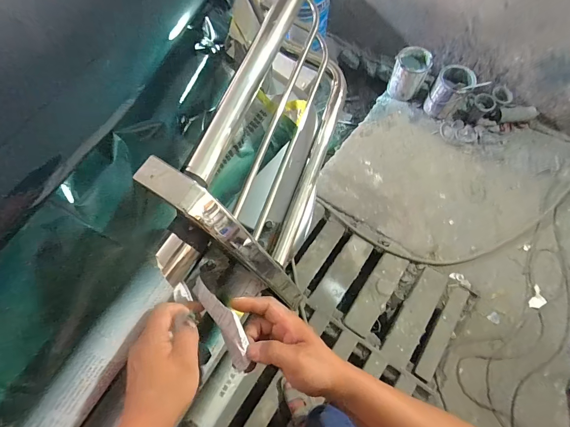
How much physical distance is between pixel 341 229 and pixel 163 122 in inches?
45.19

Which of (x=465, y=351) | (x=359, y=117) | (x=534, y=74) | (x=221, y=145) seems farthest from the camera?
(x=359, y=117)

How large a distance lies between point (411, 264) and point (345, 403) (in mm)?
1171

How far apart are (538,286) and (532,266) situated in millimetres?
92

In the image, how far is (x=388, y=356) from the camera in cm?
125.5

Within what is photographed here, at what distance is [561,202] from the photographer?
154.7cm

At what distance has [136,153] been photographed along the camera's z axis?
411mm

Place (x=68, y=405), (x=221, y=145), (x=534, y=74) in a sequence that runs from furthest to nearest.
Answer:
(x=534, y=74), (x=221, y=145), (x=68, y=405)

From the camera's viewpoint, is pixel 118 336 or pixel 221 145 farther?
pixel 221 145

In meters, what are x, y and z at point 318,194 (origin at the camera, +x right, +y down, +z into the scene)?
(0.166, -0.094, 1.533)

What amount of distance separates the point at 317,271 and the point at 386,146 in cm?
77.5

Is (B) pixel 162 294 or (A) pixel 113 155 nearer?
(B) pixel 162 294

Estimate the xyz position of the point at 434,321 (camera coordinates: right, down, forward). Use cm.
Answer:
(63.8, 46.1, 131.8)

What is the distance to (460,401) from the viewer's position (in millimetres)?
1217

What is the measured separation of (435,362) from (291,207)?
1070mm

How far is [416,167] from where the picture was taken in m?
1.605

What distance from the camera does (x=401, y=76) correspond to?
1.577 meters

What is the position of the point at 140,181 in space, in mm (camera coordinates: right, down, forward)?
(-147, -33, 315)

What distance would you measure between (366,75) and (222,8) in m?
1.586

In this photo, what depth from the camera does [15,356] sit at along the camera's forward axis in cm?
36.2

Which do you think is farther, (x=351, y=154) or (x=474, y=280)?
(x=351, y=154)

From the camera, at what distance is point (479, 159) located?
5.255 feet

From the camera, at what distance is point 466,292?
1.354 meters
